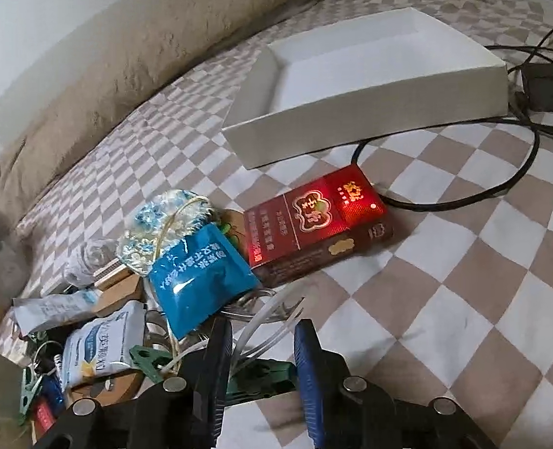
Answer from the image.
> What's the depth to pixel [99, 328] in millimetres?
213
> As seen in the photo, which lies farther from the camera: pixel [94, 339] or pixel [76, 254]?
pixel [76, 254]
> what is distance of pixel [99, 98] to the camera
Report lengths in millimetres.
723
